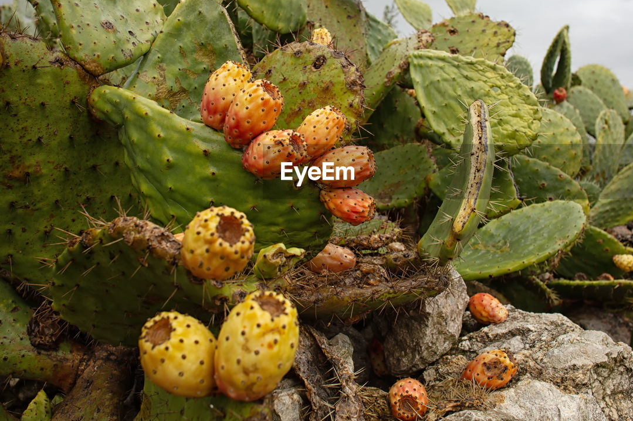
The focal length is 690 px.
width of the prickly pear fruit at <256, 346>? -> 0.049 meters or so.
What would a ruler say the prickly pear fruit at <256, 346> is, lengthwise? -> I'd guess 0.071 meters.
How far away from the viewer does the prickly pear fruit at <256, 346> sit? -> It's about 0.414 meters away.
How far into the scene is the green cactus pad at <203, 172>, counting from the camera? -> Roughly 0.572 meters from the viewpoint.
